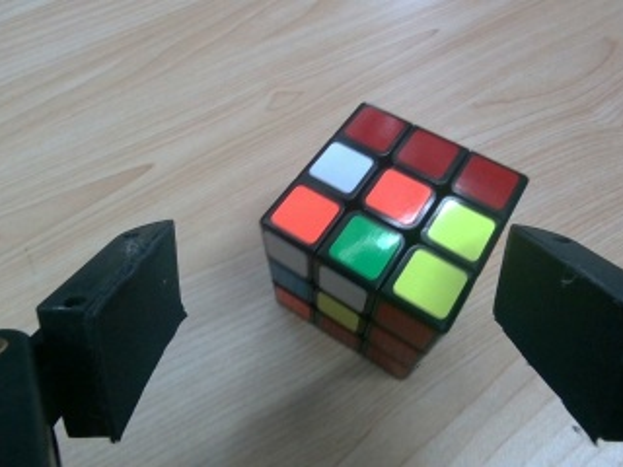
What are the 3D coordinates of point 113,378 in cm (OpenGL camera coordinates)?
(-3.3, -2.4, -6.9)

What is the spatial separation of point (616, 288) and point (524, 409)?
0.090 m

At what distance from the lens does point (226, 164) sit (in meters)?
0.197

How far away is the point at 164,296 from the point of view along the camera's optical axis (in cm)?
8.9

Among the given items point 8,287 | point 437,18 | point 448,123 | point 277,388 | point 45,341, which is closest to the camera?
point 45,341

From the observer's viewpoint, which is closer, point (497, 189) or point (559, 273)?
point (559, 273)

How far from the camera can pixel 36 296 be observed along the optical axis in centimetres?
16.4

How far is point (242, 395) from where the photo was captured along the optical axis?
14.5 cm

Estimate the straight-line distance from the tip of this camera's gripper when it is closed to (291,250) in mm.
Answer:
13

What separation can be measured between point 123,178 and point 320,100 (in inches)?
4.08

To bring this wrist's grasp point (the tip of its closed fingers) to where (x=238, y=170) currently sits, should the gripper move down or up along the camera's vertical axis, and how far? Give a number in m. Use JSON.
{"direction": "up", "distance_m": 0.037}

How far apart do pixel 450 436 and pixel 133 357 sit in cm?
10.9

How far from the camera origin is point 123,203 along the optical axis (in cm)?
18.6

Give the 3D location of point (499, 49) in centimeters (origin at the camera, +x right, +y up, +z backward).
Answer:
(10.3, 10.1, -23.4)

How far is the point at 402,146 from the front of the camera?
0.416 feet

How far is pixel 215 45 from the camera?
24.0 cm

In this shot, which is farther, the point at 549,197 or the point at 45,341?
the point at 549,197

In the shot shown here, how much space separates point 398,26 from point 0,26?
0.242 m

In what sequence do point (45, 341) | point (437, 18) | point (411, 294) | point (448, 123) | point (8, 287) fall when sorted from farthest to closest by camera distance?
point (437, 18) → point (448, 123) → point (8, 287) → point (411, 294) → point (45, 341)

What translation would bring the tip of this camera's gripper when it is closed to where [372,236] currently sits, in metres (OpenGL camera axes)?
(0.010, 0.007, 0.002)

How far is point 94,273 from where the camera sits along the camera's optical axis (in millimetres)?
74

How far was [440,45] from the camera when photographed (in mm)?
237

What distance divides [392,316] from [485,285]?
0.239 feet

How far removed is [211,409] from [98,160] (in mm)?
130

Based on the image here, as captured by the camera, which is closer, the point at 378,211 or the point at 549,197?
the point at 378,211

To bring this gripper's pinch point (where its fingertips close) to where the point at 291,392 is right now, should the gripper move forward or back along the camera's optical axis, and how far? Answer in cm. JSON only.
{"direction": "forward", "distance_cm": 3.2}

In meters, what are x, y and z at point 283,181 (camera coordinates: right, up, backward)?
(-0.013, 0.023, -0.191)
